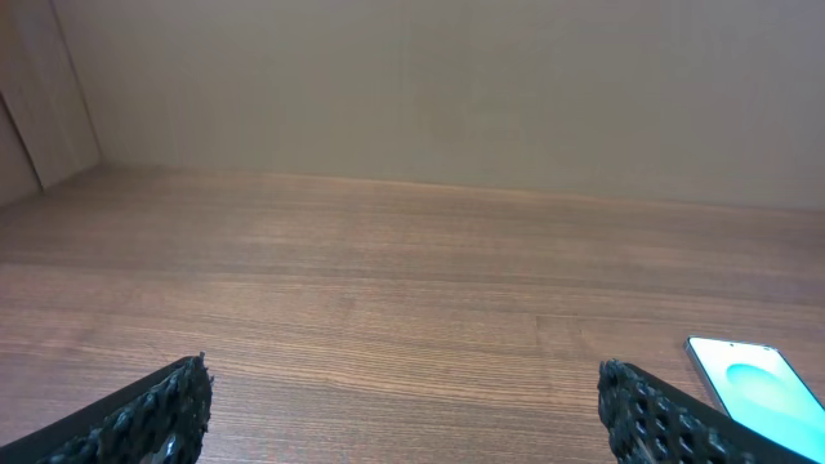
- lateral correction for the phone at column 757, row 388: right
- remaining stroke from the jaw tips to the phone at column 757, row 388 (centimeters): 15.4
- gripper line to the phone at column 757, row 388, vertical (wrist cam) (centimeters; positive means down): +16.6
